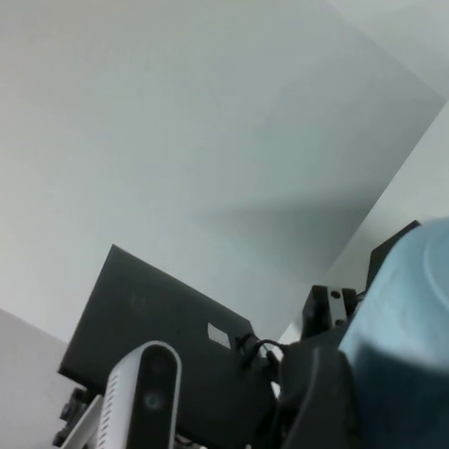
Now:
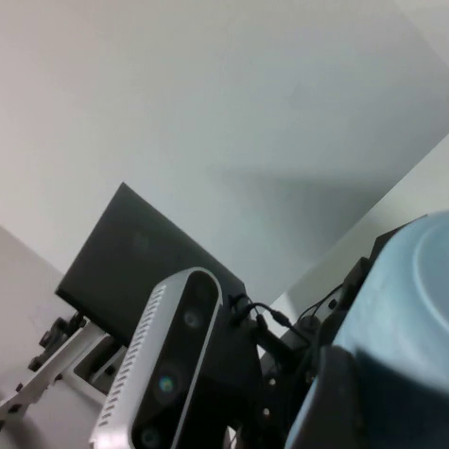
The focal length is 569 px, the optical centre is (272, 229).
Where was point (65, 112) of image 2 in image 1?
[43, 185]
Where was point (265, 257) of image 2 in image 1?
[267, 290]
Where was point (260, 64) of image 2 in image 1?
[226, 102]
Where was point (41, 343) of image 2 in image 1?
[61, 417]
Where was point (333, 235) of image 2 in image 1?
[330, 255]
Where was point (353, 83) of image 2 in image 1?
[320, 104]
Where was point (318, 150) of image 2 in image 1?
[299, 175]
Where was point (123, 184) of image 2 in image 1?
[113, 246]
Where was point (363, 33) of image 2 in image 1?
[320, 54]
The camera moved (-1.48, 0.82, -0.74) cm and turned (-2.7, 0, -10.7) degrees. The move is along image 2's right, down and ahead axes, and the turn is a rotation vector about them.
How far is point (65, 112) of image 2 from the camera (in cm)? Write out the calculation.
In image 1: (43, 185)
Lens distortion: small
Corrected for the turn = (43, 185) rotated by (2.7, 0, 10.7) degrees = (56, 116)
Disparity in x = 56 − 65 = -9 px, too small to triangulate
Depth by eye ≈ 109.9 cm
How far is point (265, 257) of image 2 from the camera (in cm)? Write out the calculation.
In image 1: (267, 290)
Lens distortion: small
Corrected for the turn = (267, 290) rotated by (2.7, 0, 10.7) degrees = (258, 261)
Disparity in x = 258 − 265 = -7 px, too small to triangulate
Depth by eye ≈ 126.8 cm
